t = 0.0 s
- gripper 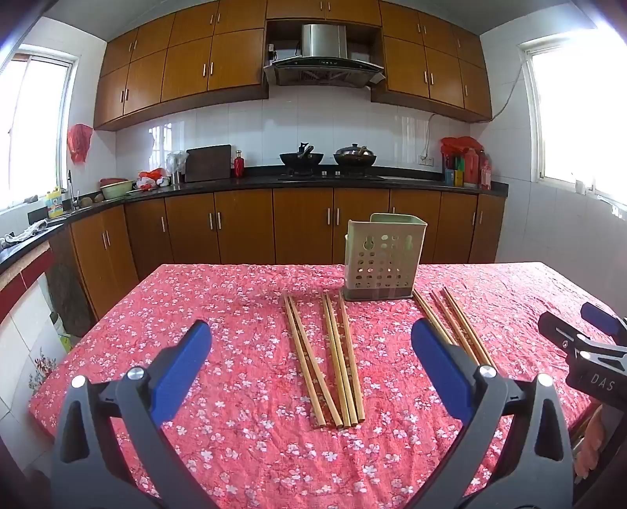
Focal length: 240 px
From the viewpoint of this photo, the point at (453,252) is 5.6 ft away.
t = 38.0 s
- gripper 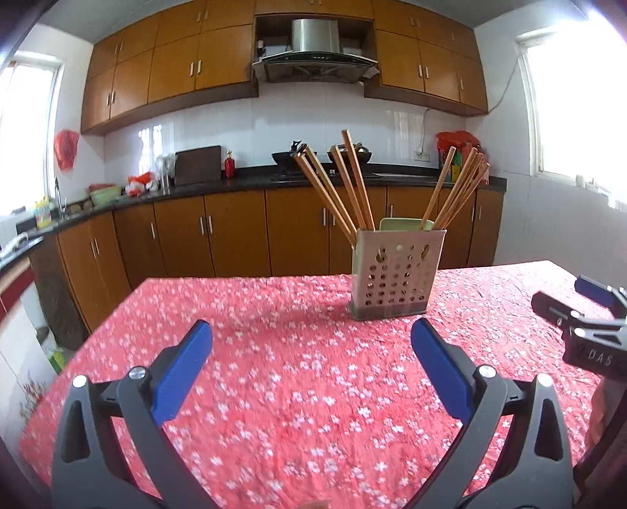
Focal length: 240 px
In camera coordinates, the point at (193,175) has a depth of 5.6 ft.
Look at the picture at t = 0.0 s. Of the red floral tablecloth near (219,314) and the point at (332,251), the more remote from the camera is the point at (332,251).
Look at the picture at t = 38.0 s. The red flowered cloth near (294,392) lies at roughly 0.8 ft from the camera.
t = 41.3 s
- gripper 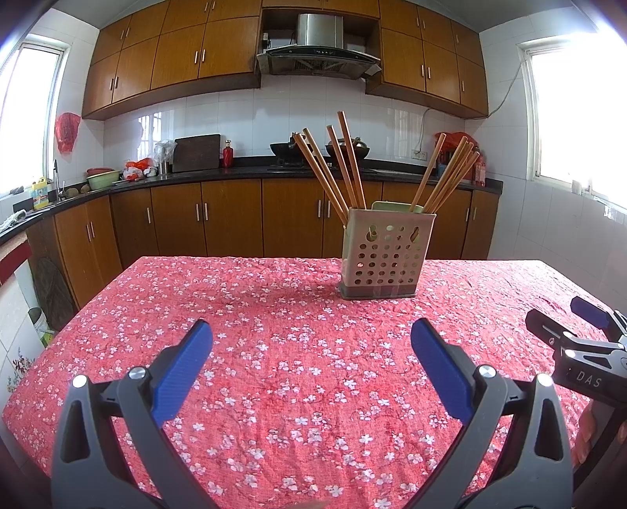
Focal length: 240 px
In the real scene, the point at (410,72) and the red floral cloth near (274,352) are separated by 6.7 ft, point to point.
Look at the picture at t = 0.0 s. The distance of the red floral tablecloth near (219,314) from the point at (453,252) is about 6.1 ft.
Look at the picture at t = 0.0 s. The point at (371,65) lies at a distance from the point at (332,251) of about 4.6 ft.
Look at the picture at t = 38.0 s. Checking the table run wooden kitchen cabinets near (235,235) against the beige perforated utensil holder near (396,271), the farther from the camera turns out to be the table run wooden kitchen cabinets.
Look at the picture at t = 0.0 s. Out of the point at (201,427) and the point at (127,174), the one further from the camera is the point at (127,174).
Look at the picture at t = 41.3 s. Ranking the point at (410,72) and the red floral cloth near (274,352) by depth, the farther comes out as the point at (410,72).
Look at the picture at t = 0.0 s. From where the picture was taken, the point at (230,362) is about 0.9 ft away.
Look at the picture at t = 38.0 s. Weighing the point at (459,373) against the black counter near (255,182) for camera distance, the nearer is the point at (459,373).
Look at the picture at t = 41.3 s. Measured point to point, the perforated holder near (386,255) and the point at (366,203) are 4.0 ft apart.
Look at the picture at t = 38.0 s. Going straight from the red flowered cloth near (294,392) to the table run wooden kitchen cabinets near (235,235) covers 4.3 ft.
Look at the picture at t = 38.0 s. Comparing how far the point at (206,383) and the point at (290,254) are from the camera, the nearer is the point at (206,383).
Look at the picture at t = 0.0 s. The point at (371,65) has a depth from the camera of 4.2 ft.
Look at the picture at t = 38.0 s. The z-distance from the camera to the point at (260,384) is 0.8 ft.
